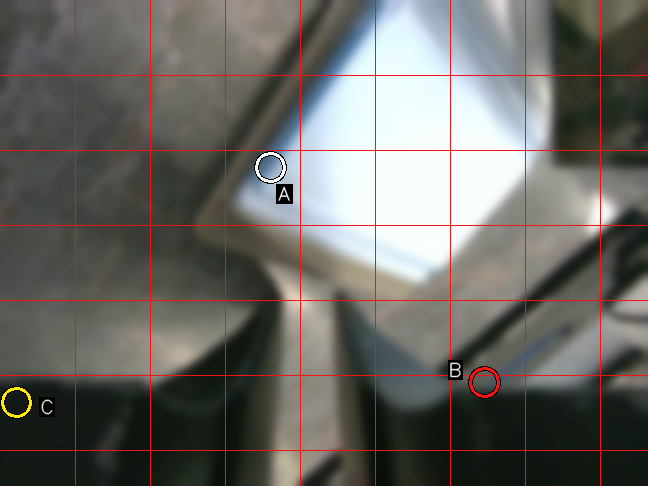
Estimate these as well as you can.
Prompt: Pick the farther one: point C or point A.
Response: point A

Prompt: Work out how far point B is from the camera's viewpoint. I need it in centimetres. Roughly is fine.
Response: approximately 33 cm

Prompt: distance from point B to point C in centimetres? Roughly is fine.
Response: approximately 34 cm

